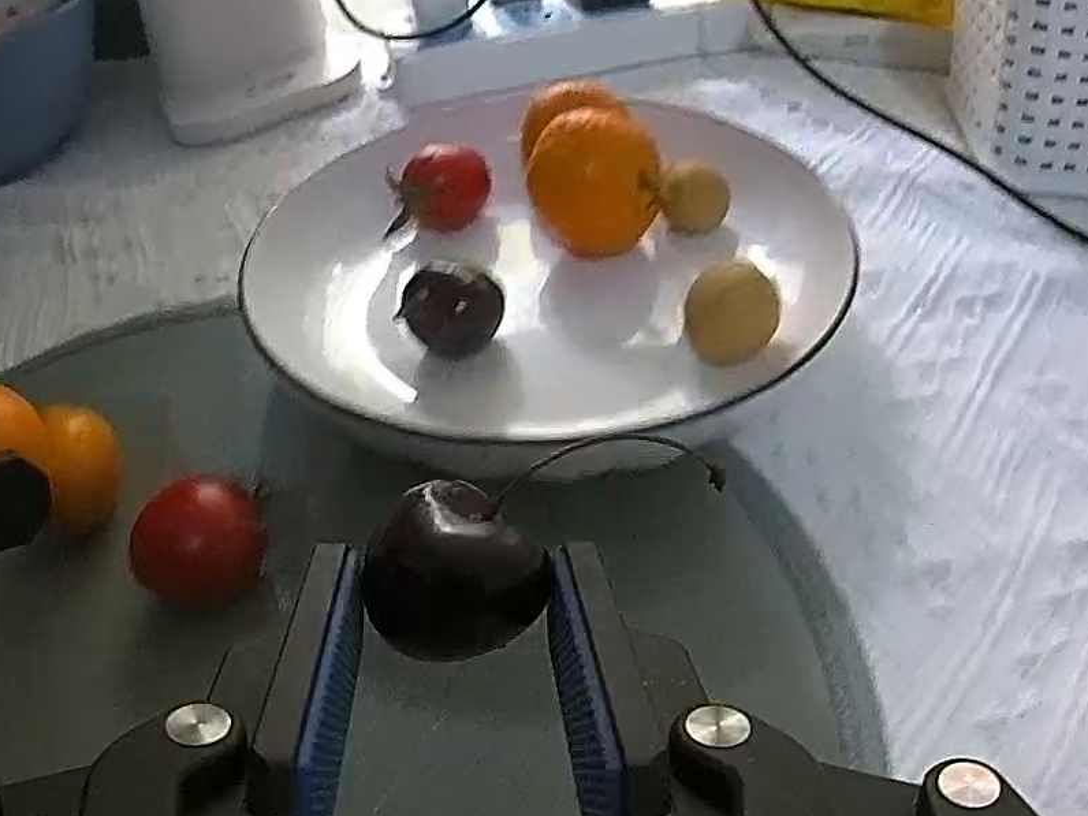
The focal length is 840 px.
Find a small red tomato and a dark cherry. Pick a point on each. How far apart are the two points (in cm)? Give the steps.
Small red tomato: at (446, 183), depth ≈ 27.4 cm
Dark cherry: at (455, 587), depth ≈ 11.3 cm
Offset in the image plane ≈ 8.7 cm
Depth offset = 27.4 - 11.3 = 16.1 cm
Distance = sqrt(offset in the image plane^2 + depth offset^2) = sqrt(8.7^2 + 16.1^2) = 18.3 cm
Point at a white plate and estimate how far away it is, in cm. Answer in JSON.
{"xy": [805, 300], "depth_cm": 21.2}
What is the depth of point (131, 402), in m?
0.25
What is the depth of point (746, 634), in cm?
16.4
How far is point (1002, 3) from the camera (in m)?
0.23
